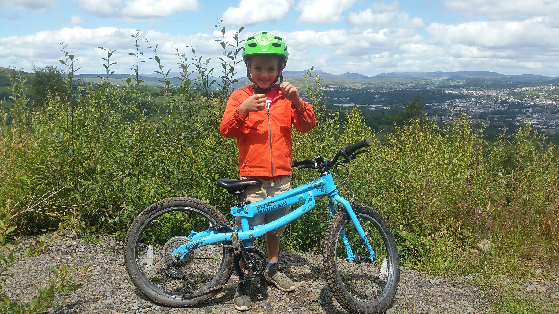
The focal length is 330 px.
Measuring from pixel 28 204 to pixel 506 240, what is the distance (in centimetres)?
556

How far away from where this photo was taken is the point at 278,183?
3.16 metres

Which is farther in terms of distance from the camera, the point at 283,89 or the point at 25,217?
the point at 25,217

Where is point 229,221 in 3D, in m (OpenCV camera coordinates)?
(-0.48, 0.62, 3.23)

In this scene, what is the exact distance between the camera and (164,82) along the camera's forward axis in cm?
380

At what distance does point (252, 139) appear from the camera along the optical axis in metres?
3.04

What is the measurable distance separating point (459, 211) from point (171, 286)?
11.5ft

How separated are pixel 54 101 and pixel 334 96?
50.1 ft

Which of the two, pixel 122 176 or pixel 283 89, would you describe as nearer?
pixel 283 89

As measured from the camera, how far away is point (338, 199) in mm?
2971

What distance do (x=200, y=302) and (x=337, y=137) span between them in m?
3.46

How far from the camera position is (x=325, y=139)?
4.78 m

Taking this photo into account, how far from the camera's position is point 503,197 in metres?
4.50

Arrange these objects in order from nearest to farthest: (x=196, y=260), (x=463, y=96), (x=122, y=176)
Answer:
(x=196, y=260) < (x=122, y=176) < (x=463, y=96)

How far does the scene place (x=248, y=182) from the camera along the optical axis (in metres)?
2.87

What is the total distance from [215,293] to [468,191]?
3391 millimetres

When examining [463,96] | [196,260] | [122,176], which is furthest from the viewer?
[463,96]

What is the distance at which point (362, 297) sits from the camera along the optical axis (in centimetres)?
312

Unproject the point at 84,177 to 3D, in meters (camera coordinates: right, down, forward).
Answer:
(-2.41, 0.25, 4.14)

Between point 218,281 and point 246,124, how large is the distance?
146cm

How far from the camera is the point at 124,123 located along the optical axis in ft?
14.0

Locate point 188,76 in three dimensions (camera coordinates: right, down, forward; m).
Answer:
(-1.05, -0.93, 3.86)
